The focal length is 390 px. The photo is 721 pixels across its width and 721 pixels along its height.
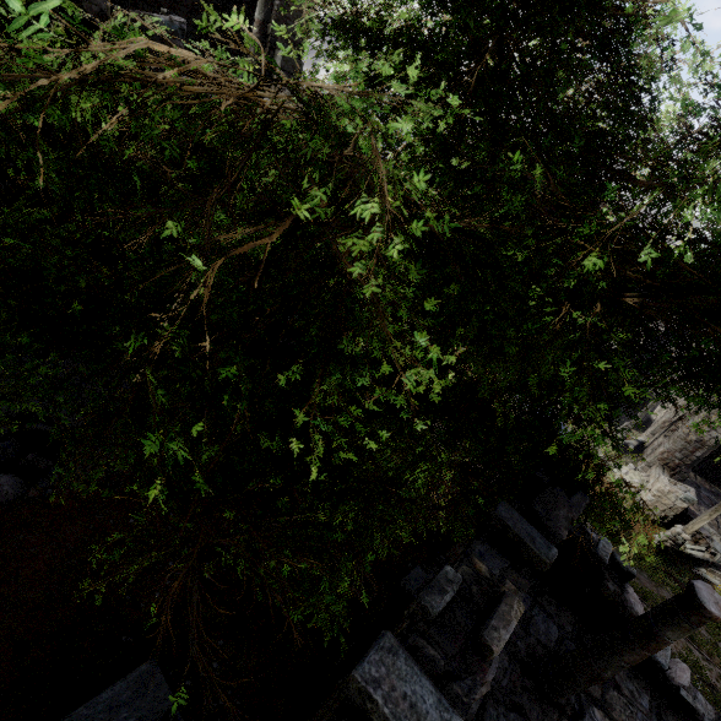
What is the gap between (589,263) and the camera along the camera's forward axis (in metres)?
2.37

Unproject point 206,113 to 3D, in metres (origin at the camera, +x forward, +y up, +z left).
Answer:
(2.36, 1.44, 0.90)

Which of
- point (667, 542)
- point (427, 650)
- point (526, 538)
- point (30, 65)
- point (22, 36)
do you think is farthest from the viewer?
point (667, 542)

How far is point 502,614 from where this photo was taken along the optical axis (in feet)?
11.5

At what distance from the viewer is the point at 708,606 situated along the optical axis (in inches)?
232

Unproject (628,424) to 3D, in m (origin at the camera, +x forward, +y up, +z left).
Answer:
(25.18, -4.24, -17.41)

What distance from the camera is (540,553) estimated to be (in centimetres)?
431

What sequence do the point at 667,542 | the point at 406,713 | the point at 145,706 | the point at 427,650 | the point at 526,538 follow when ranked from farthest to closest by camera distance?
the point at 667,542, the point at 145,706, the point at 526,538, the point at 427,650, the point at 406,713

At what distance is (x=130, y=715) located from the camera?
5436mm

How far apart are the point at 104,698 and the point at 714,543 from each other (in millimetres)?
23402

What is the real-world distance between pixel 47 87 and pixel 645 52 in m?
5.36

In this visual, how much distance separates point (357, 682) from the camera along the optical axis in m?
2.62

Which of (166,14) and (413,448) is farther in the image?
(166,14)

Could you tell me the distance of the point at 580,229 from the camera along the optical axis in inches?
103

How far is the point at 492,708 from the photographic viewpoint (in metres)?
7.28

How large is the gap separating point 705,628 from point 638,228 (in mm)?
18917

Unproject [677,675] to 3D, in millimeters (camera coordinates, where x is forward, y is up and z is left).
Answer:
(8892, -7401, -7445)

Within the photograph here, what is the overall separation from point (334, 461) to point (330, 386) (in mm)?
3402

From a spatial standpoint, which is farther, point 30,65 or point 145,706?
point 145,706

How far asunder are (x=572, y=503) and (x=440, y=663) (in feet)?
10.5

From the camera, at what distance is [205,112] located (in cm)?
217

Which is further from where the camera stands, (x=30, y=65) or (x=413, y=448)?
(x=413, y=448)

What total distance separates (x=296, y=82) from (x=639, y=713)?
12827 mm
